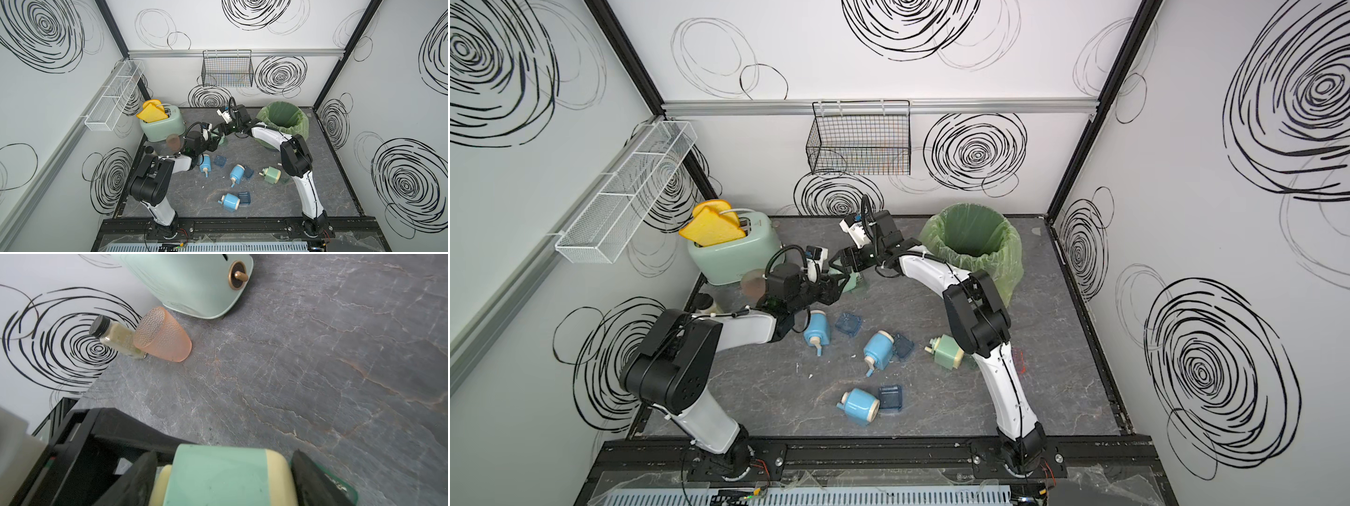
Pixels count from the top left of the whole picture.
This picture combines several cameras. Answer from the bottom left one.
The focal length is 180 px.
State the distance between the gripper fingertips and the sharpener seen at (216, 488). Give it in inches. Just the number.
0.6

